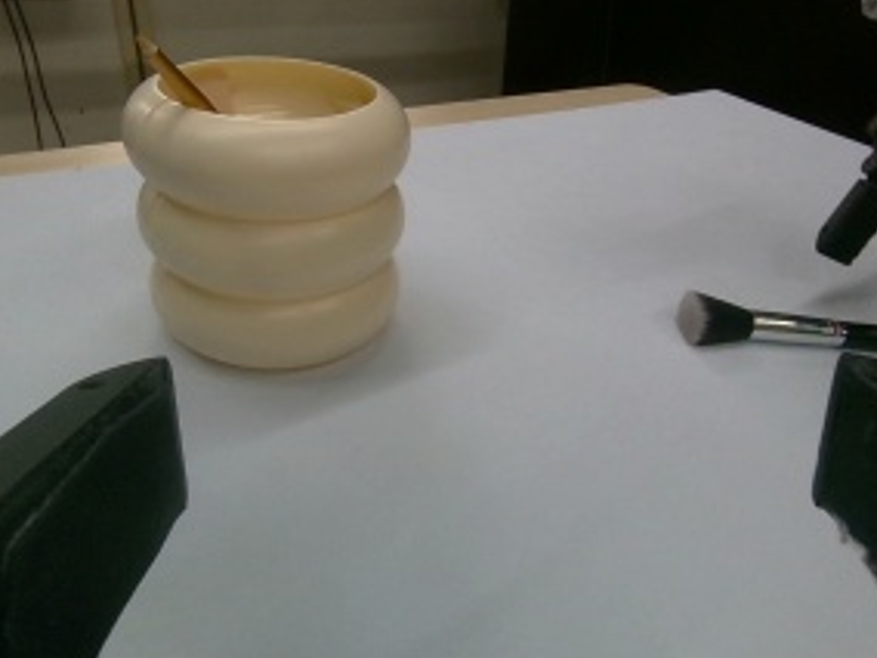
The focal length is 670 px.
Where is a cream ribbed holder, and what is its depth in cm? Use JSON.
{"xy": [270, 211], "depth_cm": 22.0}
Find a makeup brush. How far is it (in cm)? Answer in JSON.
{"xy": [717, 322], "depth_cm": 30.2}
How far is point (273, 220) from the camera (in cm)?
22.5
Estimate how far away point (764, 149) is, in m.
0.544
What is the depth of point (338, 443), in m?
0.237
